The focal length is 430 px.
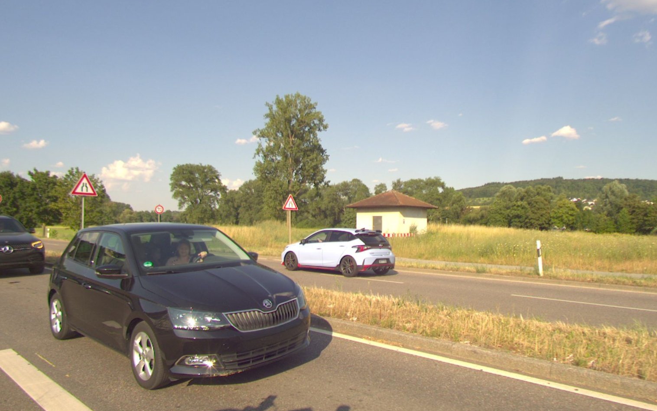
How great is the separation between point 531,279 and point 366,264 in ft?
16.2

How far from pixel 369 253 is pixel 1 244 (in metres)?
9.86

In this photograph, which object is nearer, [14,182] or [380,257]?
[380,257]

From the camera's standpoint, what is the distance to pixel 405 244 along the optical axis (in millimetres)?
12154

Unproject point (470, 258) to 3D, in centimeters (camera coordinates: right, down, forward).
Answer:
(758, 276, 2275)

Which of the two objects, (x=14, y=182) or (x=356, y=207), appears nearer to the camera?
(x=356, y=207)

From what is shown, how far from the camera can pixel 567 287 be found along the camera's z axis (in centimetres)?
1145

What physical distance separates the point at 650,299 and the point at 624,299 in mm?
560

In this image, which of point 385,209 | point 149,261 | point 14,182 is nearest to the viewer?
point 149,261

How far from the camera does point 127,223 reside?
558 cm

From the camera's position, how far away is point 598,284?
37.5ft

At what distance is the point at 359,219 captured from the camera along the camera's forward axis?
4058cm

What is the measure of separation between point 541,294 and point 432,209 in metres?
31.2

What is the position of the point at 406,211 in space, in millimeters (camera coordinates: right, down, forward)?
(7046, 502, 38428)

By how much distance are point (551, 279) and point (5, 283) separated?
14507mm

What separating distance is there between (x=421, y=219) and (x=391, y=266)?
29.4 meters

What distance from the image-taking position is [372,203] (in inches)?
1568

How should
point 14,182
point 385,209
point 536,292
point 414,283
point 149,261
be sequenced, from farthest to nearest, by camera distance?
point 14,182
point 385,209
point 414,283
point 536,292
point 149,261

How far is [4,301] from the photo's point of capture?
825 cm

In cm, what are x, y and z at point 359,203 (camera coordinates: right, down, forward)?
(302, -18, 4074)

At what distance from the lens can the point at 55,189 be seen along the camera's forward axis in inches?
2696

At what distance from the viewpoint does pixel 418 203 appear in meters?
40.7
